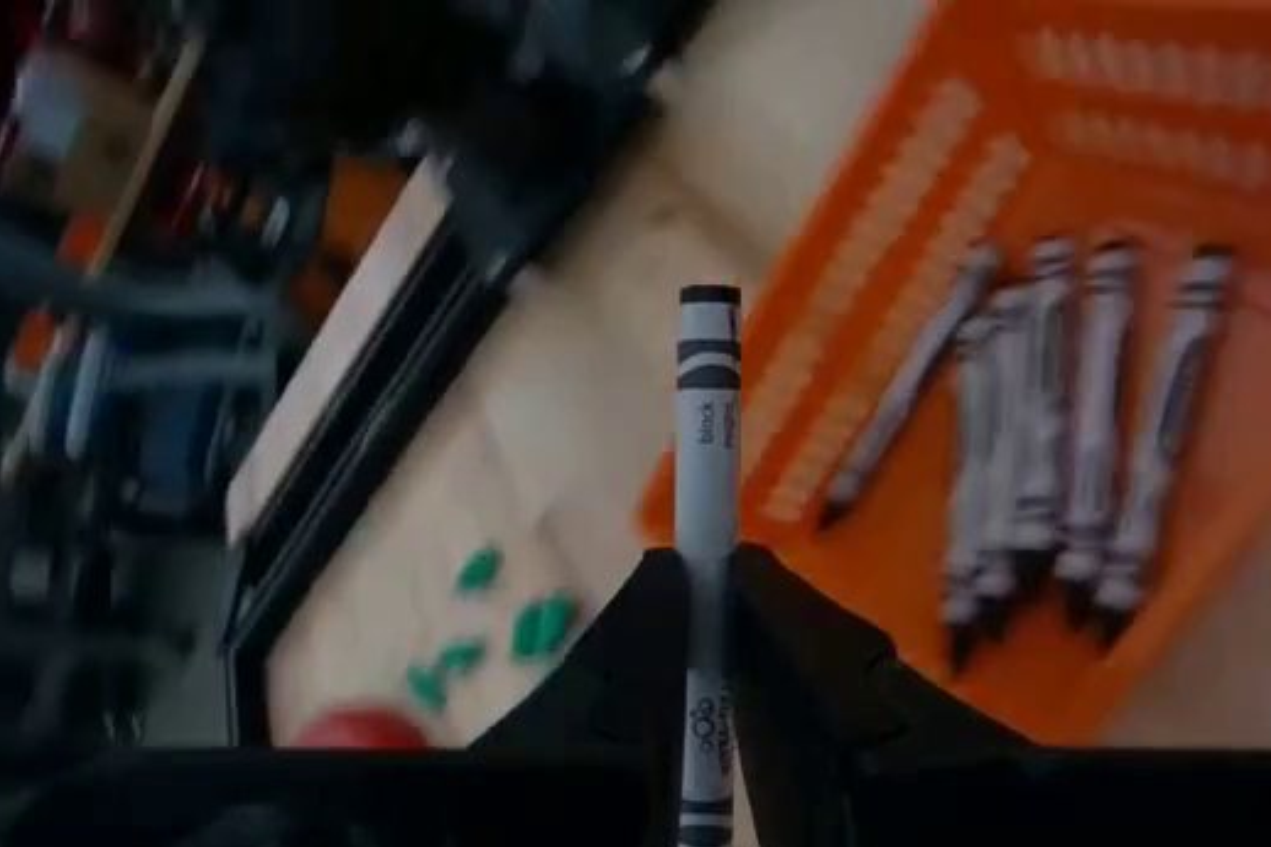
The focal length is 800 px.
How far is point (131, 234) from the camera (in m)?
2.021
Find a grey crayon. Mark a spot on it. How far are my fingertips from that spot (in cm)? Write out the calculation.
Where the fingertips would meet: pixel (722, 589), depth ≈ 11.0 cm
Grey crayon: pixel (1208, 278), depth ≈ 17.1 cm
Forward = object depth − fingertip depth = 17.1 − 11.0 = 6.1 cm
Right of the fingertips ≈ 11.2 cm
Down from the fingertips ≈ -5.6 cm
Distance = √(forward² + right² + down²) = √(6.1² + 11.2² + (-5.6)²) = 13.9 cm
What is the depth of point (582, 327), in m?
0.340
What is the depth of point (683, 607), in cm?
8.5
